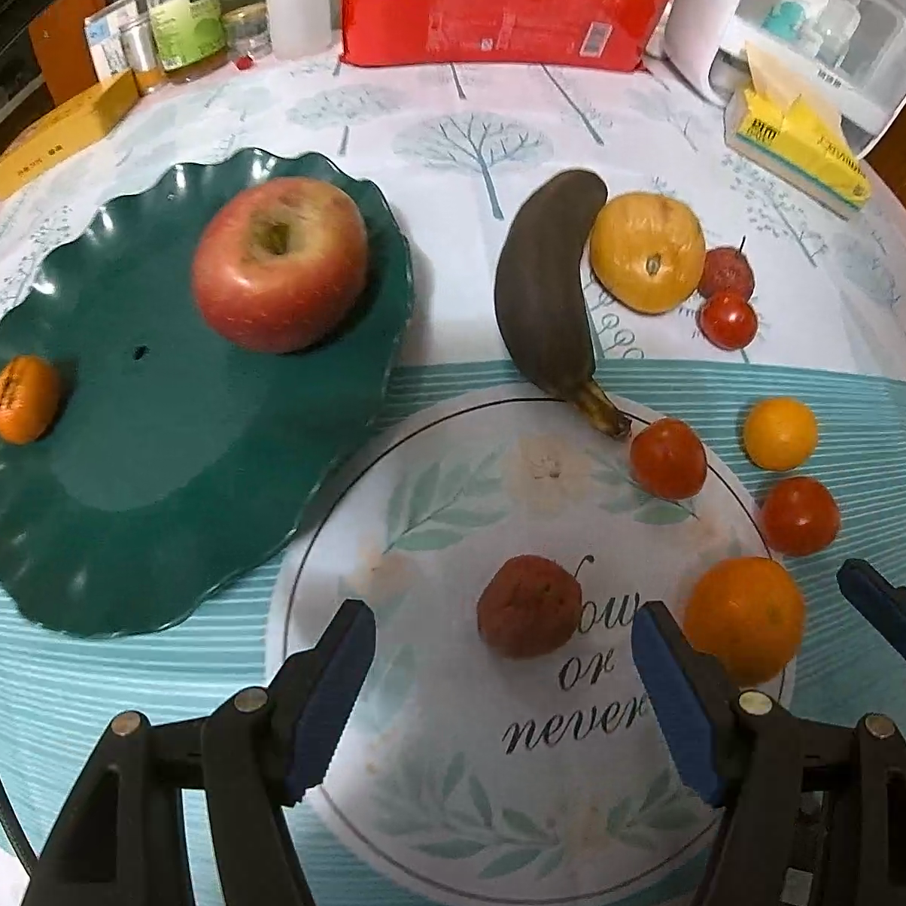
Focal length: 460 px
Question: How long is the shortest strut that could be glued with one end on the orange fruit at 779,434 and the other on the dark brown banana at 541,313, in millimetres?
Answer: 52

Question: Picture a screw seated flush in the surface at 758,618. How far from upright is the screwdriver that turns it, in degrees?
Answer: 15

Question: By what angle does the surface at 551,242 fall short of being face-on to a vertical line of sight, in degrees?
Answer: 11

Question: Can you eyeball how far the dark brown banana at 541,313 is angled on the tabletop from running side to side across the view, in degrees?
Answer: 88

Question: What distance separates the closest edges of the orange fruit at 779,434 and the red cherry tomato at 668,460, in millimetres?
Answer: 34

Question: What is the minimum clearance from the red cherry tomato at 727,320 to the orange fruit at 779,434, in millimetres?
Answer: 35

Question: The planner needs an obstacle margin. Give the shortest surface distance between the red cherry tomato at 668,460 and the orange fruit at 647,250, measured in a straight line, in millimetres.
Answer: 58

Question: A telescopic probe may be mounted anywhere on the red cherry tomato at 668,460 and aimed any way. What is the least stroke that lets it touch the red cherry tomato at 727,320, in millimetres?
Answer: 66

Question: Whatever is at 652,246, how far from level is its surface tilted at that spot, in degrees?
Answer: 63

